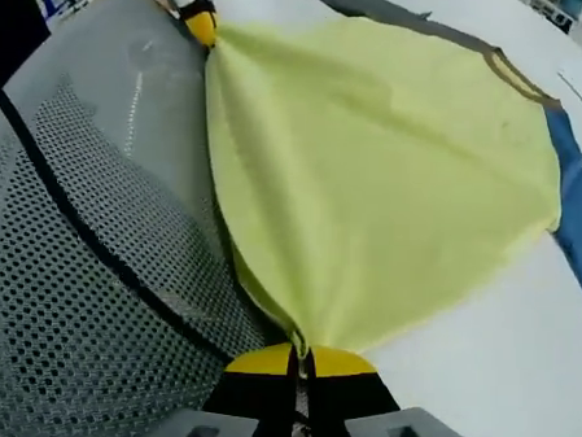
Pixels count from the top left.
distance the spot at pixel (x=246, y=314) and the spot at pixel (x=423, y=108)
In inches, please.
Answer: 8.6 in
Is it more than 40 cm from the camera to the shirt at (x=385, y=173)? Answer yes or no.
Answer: no
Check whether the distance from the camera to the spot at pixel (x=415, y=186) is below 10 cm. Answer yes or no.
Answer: no
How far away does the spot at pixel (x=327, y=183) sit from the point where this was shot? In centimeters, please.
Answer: 18.4 cm
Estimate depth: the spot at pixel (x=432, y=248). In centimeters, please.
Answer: 15.7 cm
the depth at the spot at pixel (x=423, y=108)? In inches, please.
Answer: 8.3 in
